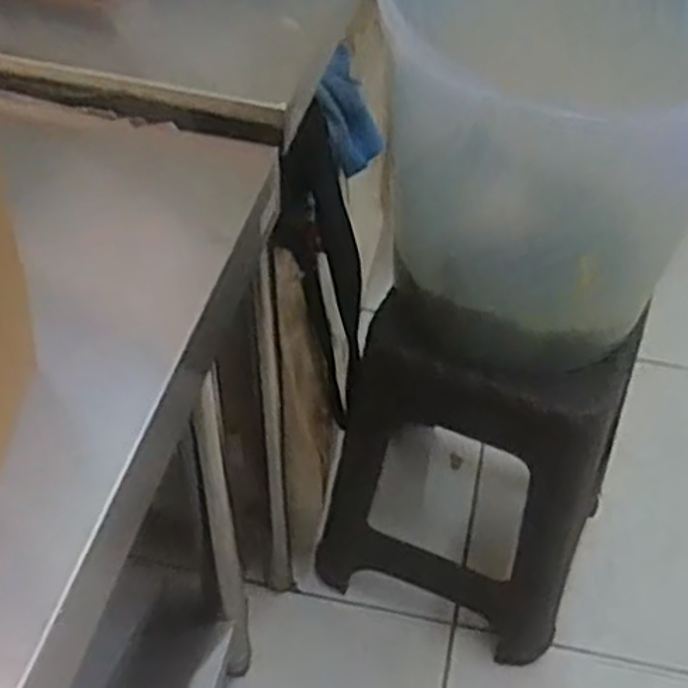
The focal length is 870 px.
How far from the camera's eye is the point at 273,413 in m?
0.966

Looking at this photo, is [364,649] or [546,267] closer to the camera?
[546,267]

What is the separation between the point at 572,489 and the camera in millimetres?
936

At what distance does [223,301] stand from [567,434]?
1.585ft

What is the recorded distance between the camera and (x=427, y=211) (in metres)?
0.830

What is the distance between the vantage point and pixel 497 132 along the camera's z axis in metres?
0.786

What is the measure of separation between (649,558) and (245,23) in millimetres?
994

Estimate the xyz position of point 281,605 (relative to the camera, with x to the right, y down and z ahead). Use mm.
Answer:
(-88, 365, 1193)

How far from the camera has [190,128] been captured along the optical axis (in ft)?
2.135

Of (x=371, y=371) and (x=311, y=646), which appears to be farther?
(x=311, y=646)

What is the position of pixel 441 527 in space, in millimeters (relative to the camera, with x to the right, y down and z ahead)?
(164, 307, 1432)

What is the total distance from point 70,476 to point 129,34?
42.8 centimetres

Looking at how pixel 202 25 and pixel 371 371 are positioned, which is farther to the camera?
pixel 371 371

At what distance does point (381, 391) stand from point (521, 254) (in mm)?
246

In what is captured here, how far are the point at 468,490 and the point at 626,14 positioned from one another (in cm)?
80.1

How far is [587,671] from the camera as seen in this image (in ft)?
3.814

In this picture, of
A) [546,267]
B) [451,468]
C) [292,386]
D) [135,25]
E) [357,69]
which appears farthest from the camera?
[451,468]

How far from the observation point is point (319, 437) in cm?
107.3

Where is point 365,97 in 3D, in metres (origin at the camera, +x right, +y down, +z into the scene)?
(0.028, -0.298, 1.093)

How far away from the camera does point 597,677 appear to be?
1157 mm

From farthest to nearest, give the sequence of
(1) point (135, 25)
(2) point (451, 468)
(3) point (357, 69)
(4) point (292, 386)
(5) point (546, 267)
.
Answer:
(2) point (451, 468), (3) point (357, 69), (4) point (292, 386), (5) point (546, 267), (1) point (135, 25)

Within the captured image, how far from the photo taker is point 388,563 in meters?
1.164

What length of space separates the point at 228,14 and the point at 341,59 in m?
0.326
